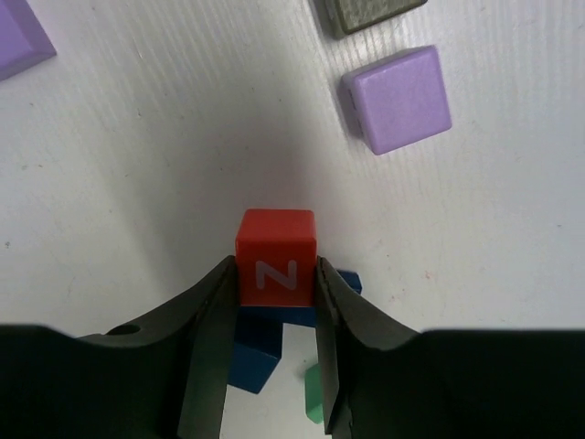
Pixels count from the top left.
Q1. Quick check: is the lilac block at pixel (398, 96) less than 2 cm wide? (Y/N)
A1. N.

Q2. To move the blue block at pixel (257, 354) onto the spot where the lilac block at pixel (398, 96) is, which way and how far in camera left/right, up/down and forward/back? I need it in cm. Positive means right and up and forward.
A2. (5.4, 10.6, -4.7)

